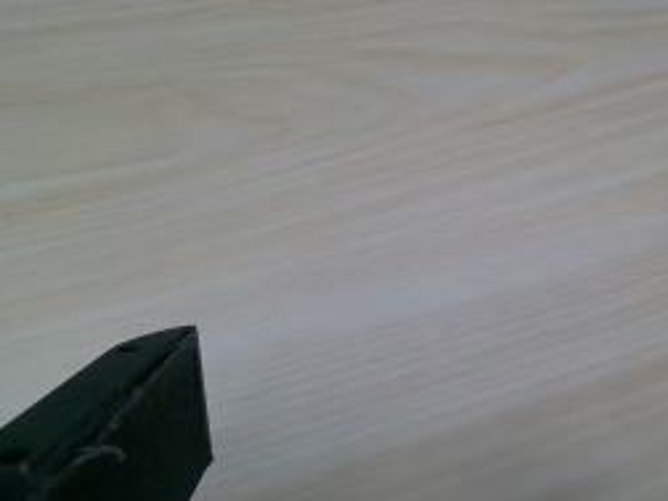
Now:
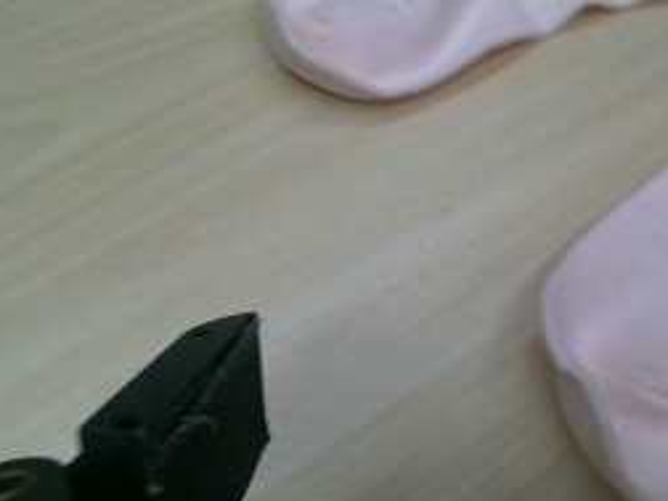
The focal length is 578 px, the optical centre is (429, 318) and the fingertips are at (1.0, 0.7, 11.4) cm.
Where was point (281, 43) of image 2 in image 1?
out of view
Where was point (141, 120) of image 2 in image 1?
[643, 78]
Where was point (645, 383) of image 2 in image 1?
out of view
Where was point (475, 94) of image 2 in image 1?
out of view
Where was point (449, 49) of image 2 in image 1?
out of view
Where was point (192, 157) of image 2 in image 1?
out of view
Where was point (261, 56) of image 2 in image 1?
out of view
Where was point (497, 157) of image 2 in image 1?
out of view
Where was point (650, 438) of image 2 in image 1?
out of view
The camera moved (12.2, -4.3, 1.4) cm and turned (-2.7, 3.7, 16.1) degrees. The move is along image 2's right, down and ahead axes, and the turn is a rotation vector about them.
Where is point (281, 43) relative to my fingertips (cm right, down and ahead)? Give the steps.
Match in image 1: out of view, so can't triangulate
Depth by eye ≈ 18.1 cm
Right of the camera = (x - centre x) * depth / focal length = (281 - 429) * 18.1 / 578 = -4.6 cm
Down from the camera = (y - centre y) * depth / focal length = (43 - 318) * 18.1 / 578 = -8.6 cm
From the fingertips = (right, down, depth) - fingertips = (-4.6, -8.6, 18.1) - (1.0, 0.7, 11.4) = (-5.6, -9.3, 6.7) cm
Between the fingers? no
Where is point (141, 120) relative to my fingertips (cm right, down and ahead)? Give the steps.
Match in image 1: (643, 78)
Lens distortion: small
Corrected for the turn = (643, 78) rotated by (2.7, -3.7, -16.1) degrees = (528, 5)
Disparity in x = 528 - 141 = 387 px
Pixels from centre = 528 - 429 = 99 px
Depth = (focal length * move right - pixels from centre * move ahead) / disparity = (578 * 12.2 - 99 * 1.4) / 387 = (7051.6 - 138.6) / 387 = 6913 / 387 = 17.9 cm
Right of the camera = (x - centre x) * depth / focal length = (141 - 429) * 17.9 / 578 = -8.9 cm
Down from the camera = (y - centre y) * depth / focal length = (120 - 318) * 17.9 / 578 = -6.1 cm
From the fingertips = (right, down, depth) - fingertips = (-8.9, -6.1, 17.9) - (1.0, 0.7, 11.4) = (-9.9, -6.8, 6.5) cm
Between the fingers? no
